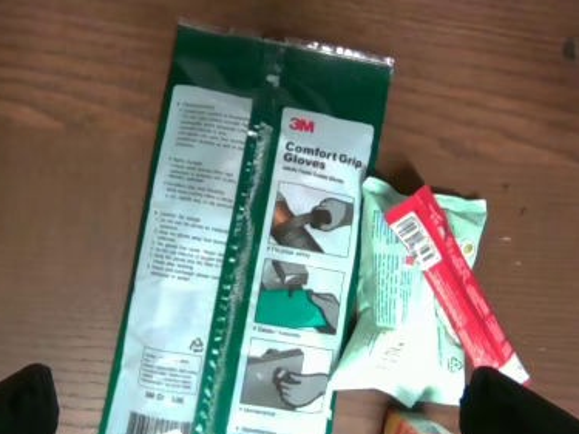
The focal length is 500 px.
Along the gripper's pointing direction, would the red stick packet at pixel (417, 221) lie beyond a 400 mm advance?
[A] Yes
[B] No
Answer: [B] No
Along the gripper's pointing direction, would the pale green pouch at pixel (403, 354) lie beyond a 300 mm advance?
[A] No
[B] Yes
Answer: [A] No
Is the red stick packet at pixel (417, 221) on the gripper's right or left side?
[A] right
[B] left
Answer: [A] right
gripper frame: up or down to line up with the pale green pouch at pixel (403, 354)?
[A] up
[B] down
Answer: [B] down
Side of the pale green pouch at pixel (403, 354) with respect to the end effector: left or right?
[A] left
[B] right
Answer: [B] right
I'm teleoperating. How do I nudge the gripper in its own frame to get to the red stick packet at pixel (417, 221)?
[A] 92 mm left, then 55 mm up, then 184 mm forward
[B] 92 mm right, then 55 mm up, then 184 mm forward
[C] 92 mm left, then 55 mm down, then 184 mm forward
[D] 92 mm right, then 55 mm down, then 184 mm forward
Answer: [D] 92 mm right, then 55 mm down, then 184 mm forward
